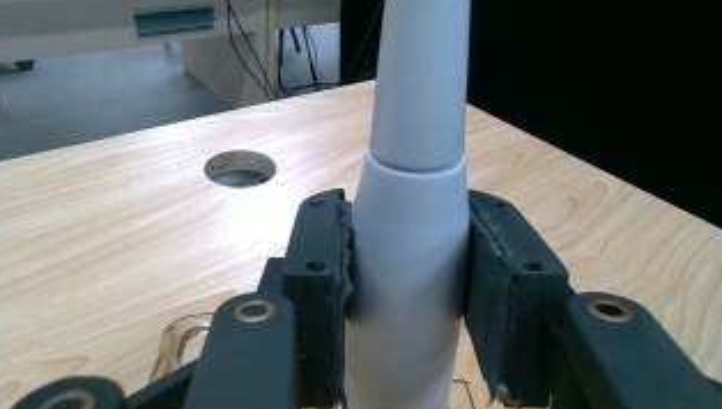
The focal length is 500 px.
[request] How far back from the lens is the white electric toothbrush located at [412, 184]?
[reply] 8.8 centimeters
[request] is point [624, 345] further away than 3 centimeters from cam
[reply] yes
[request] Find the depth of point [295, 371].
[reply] 6.1 centimeters
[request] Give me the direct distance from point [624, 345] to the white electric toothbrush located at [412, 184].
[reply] 4.1 centimeters
